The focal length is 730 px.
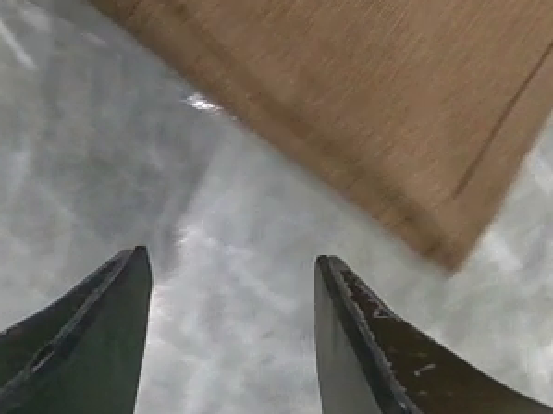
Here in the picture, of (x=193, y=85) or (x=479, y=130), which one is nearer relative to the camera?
(x=193, y=85)

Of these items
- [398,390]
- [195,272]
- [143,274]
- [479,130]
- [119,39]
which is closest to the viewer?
[398,390]

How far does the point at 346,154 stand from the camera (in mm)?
215

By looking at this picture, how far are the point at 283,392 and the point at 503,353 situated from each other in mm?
82

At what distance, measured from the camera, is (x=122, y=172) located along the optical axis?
19.5cm

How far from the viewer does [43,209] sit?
189 mm

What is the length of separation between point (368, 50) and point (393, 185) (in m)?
0.04

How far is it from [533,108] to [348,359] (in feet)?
0.52

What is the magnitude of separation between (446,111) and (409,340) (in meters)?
0.14

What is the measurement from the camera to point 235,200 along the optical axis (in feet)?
0.68

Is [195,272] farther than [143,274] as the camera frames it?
Yes

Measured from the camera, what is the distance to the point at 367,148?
21.7 centimetres

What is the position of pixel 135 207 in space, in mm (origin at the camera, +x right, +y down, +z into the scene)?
(-38, 0, 198)

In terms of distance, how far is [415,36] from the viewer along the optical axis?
0.21 m

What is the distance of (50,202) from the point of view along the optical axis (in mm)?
189

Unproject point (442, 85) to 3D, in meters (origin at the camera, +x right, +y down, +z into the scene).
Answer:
(0.051, -0.037, 0.222)

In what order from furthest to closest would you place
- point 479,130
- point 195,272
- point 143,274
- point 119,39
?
1. point 479,130
2. point 195,272
3. point 119,39
4. point 143,274

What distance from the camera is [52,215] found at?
0.624ft

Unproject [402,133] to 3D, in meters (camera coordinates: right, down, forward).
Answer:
(0.038, -0.022, 0.220)

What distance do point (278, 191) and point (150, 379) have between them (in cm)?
6.6

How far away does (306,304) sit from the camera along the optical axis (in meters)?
0.22

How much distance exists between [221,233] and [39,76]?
0.215ft
